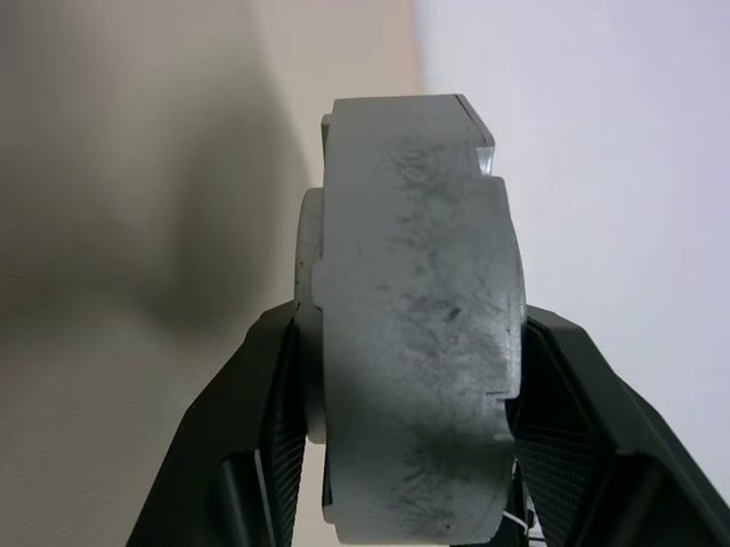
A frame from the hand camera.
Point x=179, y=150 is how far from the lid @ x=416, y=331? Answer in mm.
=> 84
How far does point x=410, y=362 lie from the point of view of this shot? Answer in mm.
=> 67
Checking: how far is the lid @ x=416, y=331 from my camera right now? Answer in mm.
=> 67
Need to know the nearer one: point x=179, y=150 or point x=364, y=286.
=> point x=364, y=286
